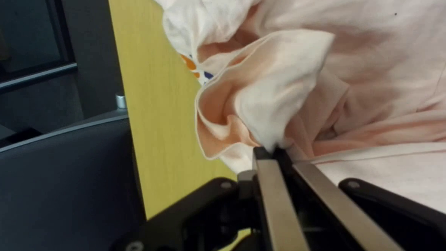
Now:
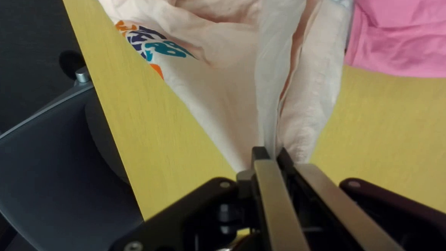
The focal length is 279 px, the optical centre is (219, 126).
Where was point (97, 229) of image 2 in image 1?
out of view
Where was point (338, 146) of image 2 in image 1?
out of view
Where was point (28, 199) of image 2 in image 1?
[12, 234]
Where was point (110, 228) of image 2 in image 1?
out of view
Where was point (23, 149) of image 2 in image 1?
[12, 170]
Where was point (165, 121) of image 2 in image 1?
hidden
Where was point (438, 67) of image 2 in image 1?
out of view
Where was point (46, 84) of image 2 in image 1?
hidden
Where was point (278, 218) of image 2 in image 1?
on the gripper
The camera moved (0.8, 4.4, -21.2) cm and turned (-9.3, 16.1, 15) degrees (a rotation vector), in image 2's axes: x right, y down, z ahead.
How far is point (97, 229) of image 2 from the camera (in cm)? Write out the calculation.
In image 1: out of view, so can't triangulate
Depth ≈ 75.6 cm
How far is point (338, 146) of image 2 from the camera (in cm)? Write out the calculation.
In image 1: out of view, so can't triangulate
Depth ≈ 53.8 cm
